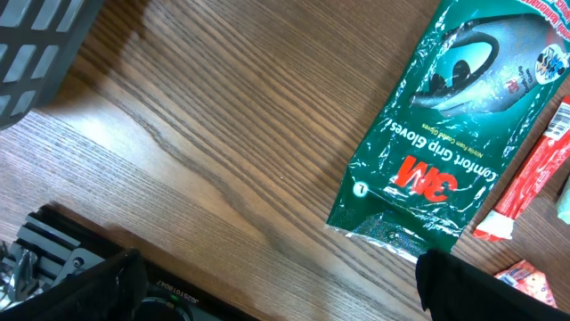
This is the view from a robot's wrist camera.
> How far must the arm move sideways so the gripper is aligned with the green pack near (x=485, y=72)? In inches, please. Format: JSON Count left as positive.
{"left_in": -6.5}
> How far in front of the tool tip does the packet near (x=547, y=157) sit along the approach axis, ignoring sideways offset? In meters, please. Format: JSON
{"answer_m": 0.174}
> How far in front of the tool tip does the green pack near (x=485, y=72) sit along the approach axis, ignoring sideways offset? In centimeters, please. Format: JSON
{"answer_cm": 17.4}
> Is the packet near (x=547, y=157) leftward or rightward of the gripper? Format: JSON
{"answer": "right"}
